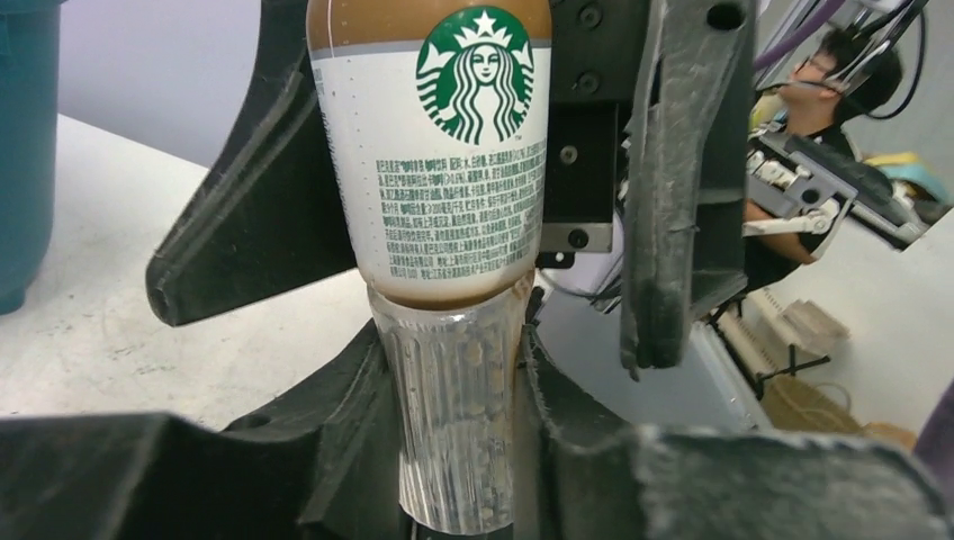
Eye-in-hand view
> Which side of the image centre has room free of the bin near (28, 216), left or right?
right
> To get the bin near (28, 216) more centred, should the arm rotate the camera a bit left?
yes
